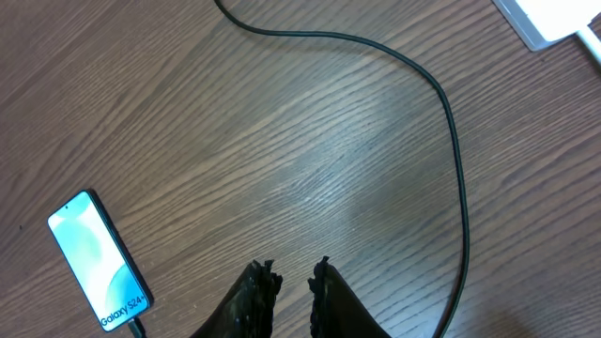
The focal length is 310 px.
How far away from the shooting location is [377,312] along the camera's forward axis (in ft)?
0.966

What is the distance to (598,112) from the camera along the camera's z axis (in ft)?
0.832

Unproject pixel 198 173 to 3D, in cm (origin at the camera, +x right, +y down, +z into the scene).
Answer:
(-10.8, 0.6, 33.1)

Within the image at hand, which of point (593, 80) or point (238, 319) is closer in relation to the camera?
point (238, 319)

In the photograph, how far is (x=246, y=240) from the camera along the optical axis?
1.053 feet

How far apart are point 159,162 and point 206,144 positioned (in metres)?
0.062

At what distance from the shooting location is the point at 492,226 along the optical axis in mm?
272

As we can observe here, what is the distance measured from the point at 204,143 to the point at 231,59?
93 mm

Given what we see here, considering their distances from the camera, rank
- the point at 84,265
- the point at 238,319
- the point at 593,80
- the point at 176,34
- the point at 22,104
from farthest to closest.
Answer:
the point at 22,104
the point at 84,265
the point at 176,34
the point at 593,80
the point at 238,319

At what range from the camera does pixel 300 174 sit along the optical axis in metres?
0.307

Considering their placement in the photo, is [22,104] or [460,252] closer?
[460,252]

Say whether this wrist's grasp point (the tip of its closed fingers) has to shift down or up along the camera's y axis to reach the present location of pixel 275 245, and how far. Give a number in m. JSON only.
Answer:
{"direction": "down", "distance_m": 0.046}

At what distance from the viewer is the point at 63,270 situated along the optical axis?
37.3 centimetres

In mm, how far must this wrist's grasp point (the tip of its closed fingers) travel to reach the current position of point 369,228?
213

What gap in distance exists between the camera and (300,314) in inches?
12.22

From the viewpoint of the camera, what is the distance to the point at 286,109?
309 millimetres

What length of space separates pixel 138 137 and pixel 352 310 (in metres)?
0.349

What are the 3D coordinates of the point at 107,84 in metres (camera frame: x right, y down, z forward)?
(-0.223, -0.098, 0.355)

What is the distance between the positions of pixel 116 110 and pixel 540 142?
43.4 cm

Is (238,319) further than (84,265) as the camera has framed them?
No

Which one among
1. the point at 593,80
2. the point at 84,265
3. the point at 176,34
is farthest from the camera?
the point at 84,265

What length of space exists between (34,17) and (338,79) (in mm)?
389

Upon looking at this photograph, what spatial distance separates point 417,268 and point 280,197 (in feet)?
0.485

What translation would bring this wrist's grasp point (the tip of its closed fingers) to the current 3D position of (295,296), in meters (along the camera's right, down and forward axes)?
(-0.002, 0.097, 0.216)

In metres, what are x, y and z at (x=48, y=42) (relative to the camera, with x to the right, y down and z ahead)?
(-0.308, -0.154, 0.373)

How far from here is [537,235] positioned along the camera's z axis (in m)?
0.265

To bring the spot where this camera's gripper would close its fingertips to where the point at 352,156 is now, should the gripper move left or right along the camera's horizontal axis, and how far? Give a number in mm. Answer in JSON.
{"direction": "right", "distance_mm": 54}
